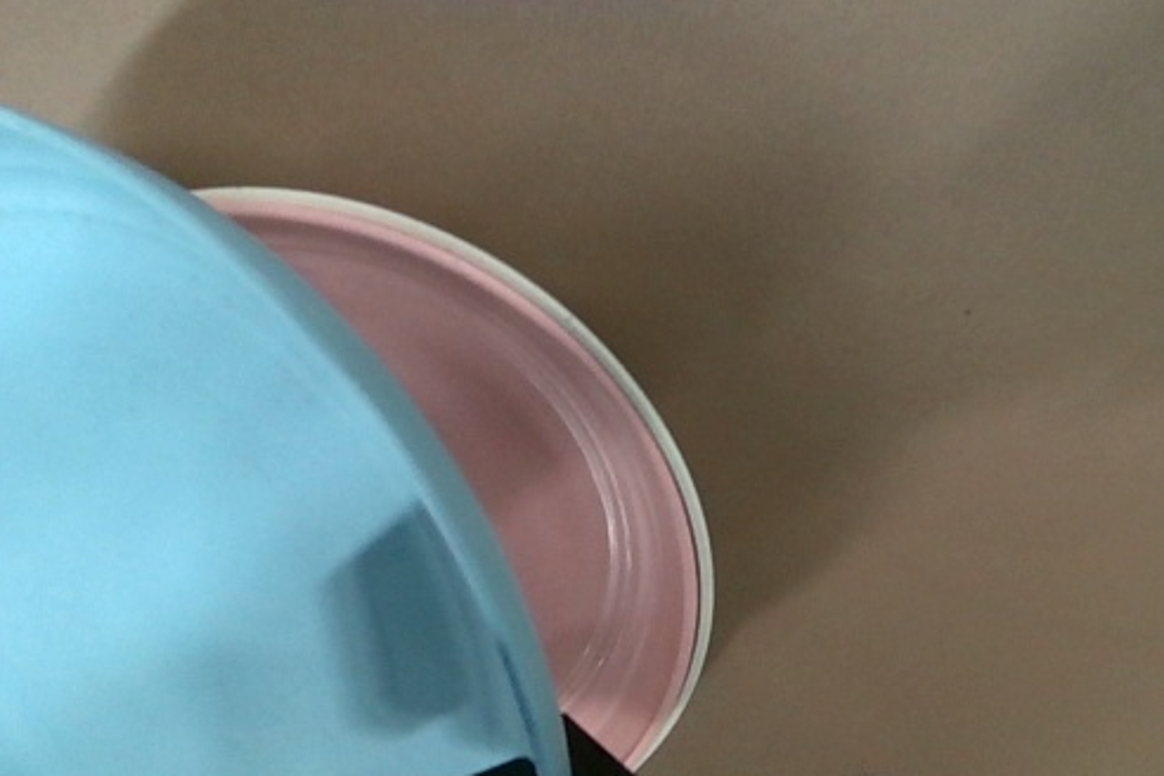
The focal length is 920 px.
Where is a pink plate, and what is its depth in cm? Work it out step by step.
Location: (559, 443)
Endpoints: (356, 202), (695, 681)
Size in the image = √((695 − 356)² + (681 − 202)²) = 587 px
Physical size ≈ 13.7 cm
Distance from the camera = focal length × physical size ÷ size in the image = 920 × 13.7 ÷ 587 = 21.5 cm
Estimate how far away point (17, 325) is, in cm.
15.3
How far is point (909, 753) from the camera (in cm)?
27.4
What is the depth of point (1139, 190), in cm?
19.9
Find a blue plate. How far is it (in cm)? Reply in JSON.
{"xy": [176, 550], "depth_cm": 16.4}
